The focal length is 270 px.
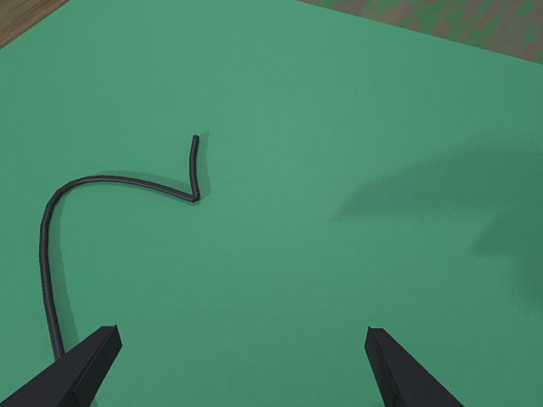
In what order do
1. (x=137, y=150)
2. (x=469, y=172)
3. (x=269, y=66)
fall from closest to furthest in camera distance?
(x=469, y=172)
(x=137, y=150)
(x=269, y=66)

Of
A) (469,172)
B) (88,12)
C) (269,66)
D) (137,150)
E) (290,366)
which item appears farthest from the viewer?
(88,12)

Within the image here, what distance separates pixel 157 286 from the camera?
0.181 m

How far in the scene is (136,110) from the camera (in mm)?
260

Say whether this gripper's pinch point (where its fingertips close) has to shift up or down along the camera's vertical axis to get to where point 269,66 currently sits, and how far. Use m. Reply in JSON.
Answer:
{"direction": "up", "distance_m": 0.183}

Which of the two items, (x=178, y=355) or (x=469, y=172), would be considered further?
(x=469, y=172)

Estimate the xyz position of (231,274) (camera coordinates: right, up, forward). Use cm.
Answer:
(-2.6, -4.6, 17.7)

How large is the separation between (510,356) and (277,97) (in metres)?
0.227

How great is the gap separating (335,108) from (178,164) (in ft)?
0.443

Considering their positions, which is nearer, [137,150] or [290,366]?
[290,366]

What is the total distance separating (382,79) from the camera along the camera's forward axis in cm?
22.8

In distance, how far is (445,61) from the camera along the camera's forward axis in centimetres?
22.6

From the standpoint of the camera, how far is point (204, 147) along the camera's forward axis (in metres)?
0.227

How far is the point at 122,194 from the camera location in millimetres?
219

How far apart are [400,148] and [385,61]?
0.092 metres

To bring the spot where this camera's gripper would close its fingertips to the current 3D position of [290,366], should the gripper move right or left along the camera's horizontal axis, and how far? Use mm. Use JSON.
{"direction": "right", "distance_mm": 22}

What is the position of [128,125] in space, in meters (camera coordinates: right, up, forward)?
(-0.131, 0.071, 0.252)

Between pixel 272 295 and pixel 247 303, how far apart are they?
16 millimetres

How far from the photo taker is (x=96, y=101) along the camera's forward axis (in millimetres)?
276

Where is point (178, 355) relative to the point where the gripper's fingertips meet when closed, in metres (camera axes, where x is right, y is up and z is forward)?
(-0.043, -0.034, 0.046)

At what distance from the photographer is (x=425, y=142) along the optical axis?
196 millimetres

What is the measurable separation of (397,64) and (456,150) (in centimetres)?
9.4

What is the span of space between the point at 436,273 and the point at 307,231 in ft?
0.255

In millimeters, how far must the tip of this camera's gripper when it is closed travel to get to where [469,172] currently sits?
174

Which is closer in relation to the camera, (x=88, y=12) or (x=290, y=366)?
(x=290, y=366)

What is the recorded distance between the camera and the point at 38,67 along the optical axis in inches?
12.59

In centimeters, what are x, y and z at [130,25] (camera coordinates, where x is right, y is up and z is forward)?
(-16.9, 21.3, 32.9)
